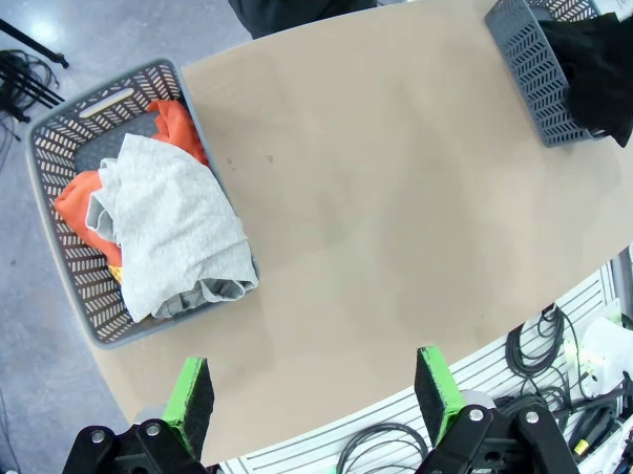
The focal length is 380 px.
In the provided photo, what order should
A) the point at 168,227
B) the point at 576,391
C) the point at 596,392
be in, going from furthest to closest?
the point at 576,391 > the point at 596,392 > the point at 168,227

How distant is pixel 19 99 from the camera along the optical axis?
1276mm

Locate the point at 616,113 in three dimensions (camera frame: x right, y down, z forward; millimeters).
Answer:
(475, -196, 441)

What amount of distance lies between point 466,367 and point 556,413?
309 millimetres

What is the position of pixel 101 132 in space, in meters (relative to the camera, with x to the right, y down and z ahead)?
(-0.324, -0.159, 0.494)

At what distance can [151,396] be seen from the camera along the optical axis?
1.701ft

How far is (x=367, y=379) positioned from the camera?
1.828 ft

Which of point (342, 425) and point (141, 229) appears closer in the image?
point (141, 229)

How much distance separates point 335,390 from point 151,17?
5.338 feet

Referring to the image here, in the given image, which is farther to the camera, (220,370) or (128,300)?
(220,370)

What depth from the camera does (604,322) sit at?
0.759m

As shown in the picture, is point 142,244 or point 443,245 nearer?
point 142,244

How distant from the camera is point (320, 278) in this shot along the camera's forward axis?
54.7 centimetres

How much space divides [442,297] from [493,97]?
1.173 feet

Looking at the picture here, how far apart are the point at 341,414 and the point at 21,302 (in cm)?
152.4

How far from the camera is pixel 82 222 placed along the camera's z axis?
406mm

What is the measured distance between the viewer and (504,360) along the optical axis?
0.743m

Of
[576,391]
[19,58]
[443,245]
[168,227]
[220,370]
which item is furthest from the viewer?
[19,58]

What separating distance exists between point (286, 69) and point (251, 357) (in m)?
0.436

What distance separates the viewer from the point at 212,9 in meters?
1.388

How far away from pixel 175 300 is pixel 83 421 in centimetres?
147.5

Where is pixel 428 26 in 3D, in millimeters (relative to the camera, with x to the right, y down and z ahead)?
(196, -365, 569)

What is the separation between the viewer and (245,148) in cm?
53.3
